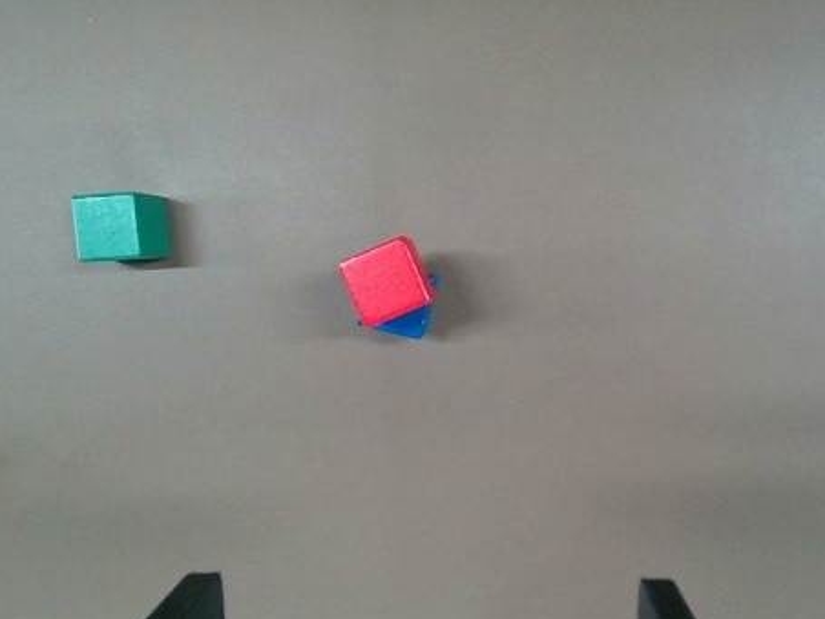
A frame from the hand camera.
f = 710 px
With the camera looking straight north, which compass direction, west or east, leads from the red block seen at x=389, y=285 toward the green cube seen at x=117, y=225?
West.
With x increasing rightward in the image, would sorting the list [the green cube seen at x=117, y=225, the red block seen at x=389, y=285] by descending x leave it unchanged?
No.
